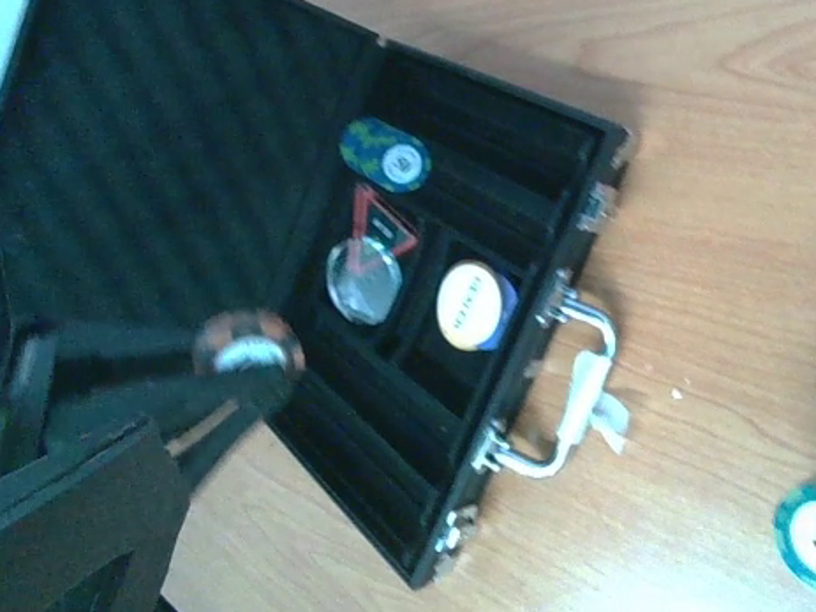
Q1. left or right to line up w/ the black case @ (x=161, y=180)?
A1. left

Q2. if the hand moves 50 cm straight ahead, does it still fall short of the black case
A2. no

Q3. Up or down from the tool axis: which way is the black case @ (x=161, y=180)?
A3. down

